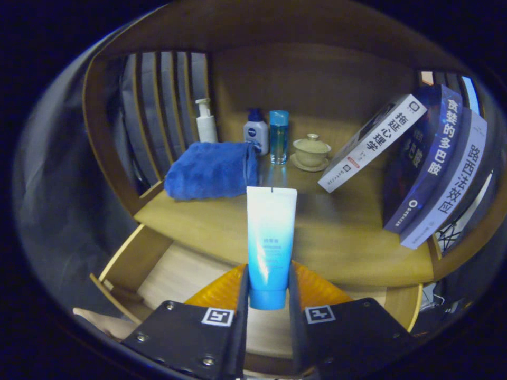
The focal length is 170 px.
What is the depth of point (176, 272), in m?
0.286
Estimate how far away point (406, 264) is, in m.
0.176
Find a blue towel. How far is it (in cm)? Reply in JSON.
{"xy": [213, 172], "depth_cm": 26.7}
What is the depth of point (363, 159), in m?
0.233
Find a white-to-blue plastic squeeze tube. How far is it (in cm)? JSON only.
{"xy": [271, 201], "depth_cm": 11.7}
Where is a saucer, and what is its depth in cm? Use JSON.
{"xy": [299, 165], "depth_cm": 36.4}
